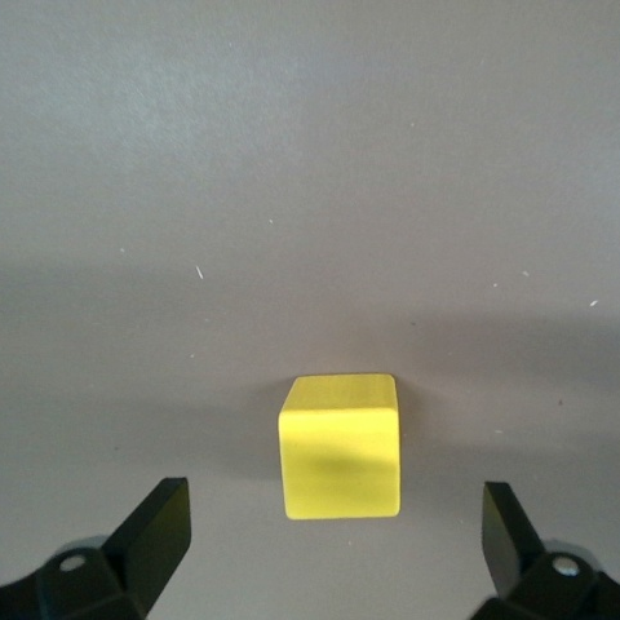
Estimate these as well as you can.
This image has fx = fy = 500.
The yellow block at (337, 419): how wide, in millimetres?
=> 48mm
